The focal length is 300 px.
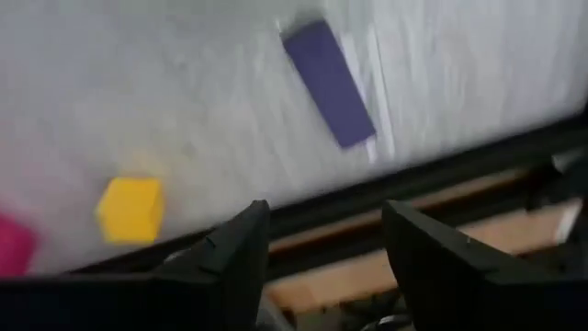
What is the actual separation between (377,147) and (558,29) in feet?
0.423

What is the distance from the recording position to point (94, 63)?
6.16 inches

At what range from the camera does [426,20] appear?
168 mm

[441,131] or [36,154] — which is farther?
[441,131]

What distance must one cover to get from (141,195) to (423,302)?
0.574 ft

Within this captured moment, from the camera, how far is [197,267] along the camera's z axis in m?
0.062

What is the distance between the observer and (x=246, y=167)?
215 mm

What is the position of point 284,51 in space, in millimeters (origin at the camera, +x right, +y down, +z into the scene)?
(-4, -64, 168)

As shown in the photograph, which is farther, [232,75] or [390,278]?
[390,278]

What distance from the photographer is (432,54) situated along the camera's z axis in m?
0.181

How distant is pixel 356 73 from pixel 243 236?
13.8 centimetres

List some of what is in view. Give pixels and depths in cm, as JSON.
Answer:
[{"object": "purple block", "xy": [330, 84], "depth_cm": 16.9}, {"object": "yellow cube", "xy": [131, 211], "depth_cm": 18.2}]

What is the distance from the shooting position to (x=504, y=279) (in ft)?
0.186

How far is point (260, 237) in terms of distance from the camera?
96 mm

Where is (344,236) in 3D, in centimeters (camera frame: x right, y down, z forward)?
(4.7, 6.4, 26.9)

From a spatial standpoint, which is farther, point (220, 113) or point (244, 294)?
point (220, 113)

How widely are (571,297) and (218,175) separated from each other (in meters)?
0.197

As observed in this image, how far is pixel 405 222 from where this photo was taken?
3.41 inches
